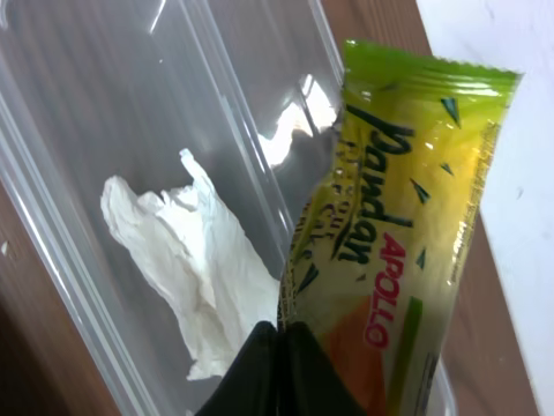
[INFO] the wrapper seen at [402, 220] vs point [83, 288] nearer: the wrapper seen at [402, 220]
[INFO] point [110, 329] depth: 0.213 m
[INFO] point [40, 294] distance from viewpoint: 0.199 m
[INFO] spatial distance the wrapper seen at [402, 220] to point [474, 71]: 0.049 m
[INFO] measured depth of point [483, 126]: 0.109 m
